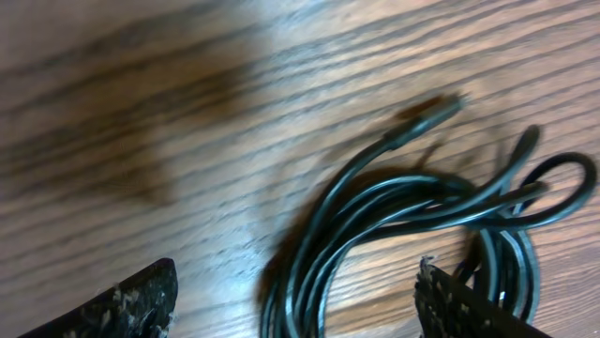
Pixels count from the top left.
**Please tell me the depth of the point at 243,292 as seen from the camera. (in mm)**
133mm or so.

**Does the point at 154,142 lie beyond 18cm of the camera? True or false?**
false

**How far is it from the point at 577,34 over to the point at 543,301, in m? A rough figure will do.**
I get 0.16m.

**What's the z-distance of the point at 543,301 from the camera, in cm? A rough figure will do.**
19cm, roughly.

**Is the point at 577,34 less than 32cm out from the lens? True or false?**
true

